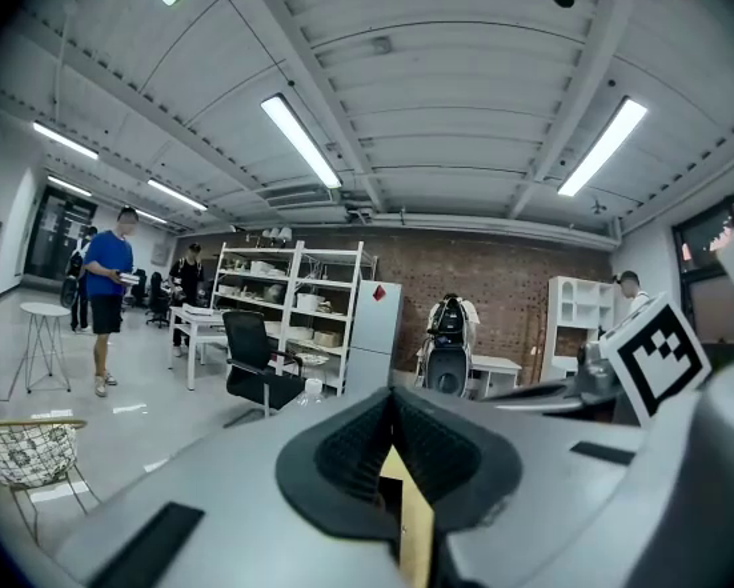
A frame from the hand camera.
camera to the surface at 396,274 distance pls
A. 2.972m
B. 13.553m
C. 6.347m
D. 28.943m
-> A. 2.972m
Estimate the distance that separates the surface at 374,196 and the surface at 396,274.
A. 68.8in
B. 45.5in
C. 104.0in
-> B. 45.5in
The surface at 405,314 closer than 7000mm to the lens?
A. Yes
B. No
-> A. Yes
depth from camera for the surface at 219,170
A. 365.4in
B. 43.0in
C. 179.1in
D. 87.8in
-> D. 87.8in
